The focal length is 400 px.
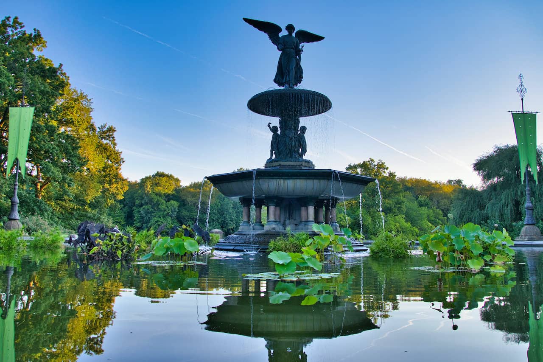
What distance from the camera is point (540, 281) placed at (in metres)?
4.55

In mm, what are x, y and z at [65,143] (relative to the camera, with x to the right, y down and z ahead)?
(-12276, -2255, 23703)

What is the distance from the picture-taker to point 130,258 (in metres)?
7.83

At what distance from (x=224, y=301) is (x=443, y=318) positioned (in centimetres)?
161

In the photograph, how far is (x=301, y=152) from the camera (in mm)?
14242

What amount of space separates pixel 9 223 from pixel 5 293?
569 inches

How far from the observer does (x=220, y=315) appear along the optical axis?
2.70 metres

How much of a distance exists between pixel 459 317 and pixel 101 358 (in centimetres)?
217

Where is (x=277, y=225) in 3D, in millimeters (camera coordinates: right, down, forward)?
(190, 1362, 12250)

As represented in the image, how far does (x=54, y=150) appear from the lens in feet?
72.3

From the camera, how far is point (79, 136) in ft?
93.5

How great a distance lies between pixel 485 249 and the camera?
676 centimetres

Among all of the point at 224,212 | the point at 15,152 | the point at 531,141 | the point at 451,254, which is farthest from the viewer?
the point at 224,212

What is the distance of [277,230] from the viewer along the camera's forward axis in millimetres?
11977

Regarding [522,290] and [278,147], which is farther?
[278,147]

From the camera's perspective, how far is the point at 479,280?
4.55 metres

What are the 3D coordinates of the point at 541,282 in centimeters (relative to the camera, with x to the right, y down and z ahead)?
(304, 114, 447)

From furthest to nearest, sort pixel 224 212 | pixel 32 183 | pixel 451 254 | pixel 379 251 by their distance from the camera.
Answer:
pixel 224 212, pixel 32 183, pixel 379 251, pixel 451 254

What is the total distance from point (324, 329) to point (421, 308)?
3.31ft

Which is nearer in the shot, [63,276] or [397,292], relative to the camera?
[397,292]

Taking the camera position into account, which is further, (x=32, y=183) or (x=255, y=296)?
(x=32, y=183)

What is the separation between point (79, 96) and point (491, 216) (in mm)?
30513

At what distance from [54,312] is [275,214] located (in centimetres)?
1006
